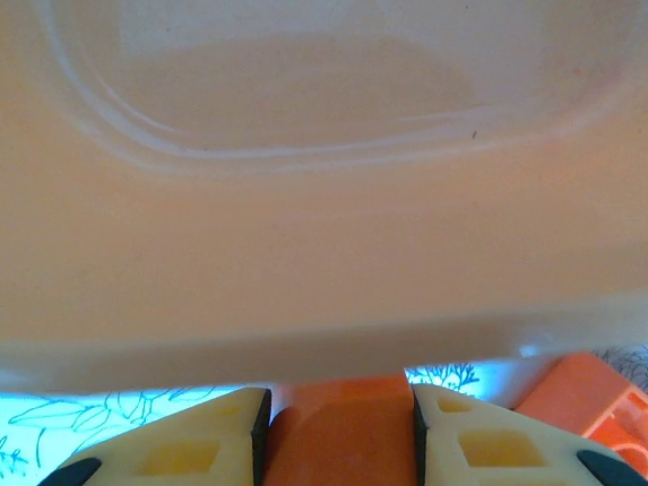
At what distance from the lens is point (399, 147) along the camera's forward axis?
0.313ft

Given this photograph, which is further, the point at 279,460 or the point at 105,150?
the point at 105,150

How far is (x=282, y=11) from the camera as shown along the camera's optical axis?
0.295ft

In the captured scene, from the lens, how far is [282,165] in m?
0.095

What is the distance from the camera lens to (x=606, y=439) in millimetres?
93

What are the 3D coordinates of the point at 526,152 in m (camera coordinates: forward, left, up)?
(0.093, -0.043, 0.019)

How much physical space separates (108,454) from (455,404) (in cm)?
5.7

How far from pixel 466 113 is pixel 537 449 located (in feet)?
0.216

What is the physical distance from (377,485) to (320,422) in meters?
0.013

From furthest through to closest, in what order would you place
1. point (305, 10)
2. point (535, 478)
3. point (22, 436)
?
point (22, 436), point (305, 10), point (535, 478)

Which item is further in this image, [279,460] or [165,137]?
[165,137]

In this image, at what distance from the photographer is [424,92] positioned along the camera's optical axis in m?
0.093

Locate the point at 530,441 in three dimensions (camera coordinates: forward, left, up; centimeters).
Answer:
(6.5, -3.1, -3.0)

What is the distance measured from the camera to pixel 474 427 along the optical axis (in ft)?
0.230

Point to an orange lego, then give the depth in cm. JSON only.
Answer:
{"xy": [339, 454], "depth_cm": 7.1}

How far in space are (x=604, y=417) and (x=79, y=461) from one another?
9.7 cm

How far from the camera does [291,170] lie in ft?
0.311

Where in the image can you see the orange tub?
[325, 200]

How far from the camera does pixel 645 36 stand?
0.089 metres
